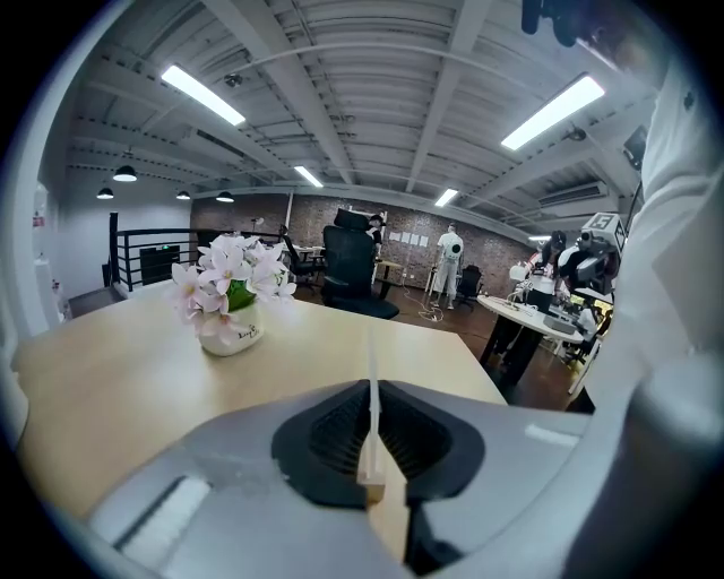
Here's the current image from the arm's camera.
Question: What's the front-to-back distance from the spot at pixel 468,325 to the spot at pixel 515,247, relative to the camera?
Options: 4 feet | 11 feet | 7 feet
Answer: 4 feet

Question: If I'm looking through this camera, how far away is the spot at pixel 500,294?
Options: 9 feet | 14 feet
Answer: 14 feet

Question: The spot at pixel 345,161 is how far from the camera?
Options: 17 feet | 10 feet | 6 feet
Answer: 10 feet

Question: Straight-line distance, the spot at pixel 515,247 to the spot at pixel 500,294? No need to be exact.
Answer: 5 feet

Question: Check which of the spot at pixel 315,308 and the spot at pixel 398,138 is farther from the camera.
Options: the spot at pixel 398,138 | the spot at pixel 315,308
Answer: the spot at pixel 398,138

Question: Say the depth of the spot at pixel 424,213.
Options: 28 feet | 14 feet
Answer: 14 feet

